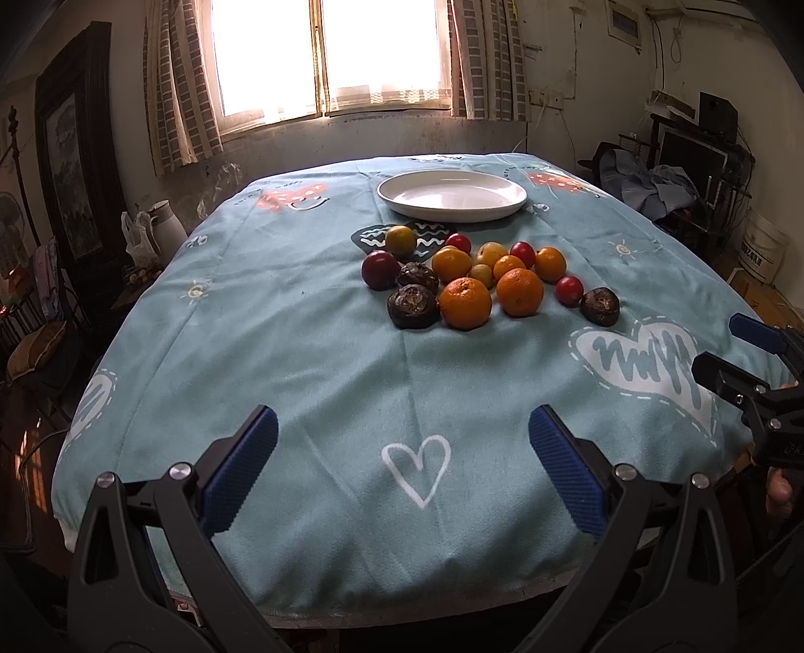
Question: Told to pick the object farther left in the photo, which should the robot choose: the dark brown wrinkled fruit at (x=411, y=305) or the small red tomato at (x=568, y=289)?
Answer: The dark brown wrinkled fruit

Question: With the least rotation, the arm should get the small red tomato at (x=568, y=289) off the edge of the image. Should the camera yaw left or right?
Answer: Left

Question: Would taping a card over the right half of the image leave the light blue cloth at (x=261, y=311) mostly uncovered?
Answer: Yes

